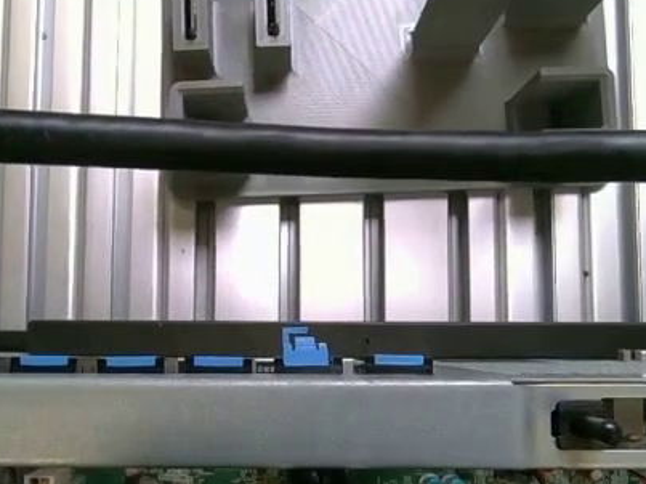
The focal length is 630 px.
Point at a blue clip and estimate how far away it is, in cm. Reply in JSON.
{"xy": [302, 351], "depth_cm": 15.2}
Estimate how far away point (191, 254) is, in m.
0.294
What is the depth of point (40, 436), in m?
0.120
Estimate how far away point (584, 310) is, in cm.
29.2
